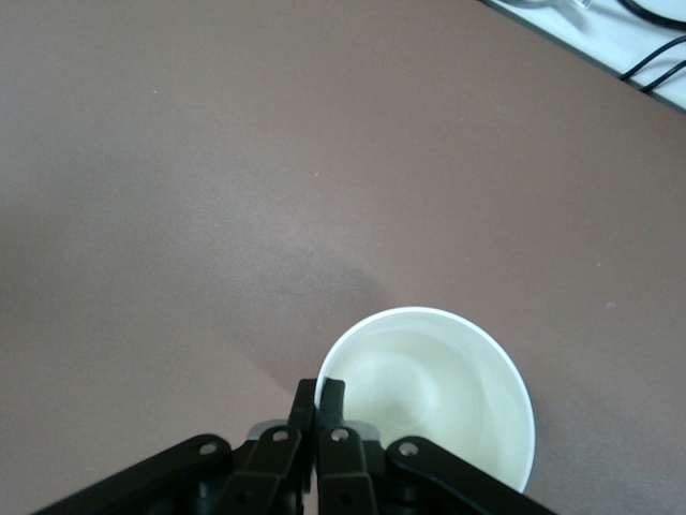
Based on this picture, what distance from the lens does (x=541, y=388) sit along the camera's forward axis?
0.711ft

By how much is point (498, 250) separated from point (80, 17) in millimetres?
317

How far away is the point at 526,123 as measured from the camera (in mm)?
241

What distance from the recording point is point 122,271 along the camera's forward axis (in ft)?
0.821

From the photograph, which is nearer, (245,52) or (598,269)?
(598,269)

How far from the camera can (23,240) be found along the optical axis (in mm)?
260

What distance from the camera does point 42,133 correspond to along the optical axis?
0.272m

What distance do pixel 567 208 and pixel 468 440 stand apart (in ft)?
0.458

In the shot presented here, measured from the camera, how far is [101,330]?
0.245 metres

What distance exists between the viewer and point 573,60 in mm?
244

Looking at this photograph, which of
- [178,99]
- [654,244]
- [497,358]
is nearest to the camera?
[497,358]

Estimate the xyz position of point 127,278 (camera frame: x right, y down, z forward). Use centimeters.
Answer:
(-13.2, 1.0, 24.9)

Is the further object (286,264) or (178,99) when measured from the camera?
(178,99)

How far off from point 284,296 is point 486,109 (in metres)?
0.161

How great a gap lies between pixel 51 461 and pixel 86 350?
0.064 m

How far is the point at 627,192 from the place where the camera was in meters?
0.229

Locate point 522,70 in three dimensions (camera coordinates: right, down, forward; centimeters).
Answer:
(10.5, -11.5, 24.7)

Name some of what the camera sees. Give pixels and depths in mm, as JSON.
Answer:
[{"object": "white cup", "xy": [434, 393], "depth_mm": 201}]
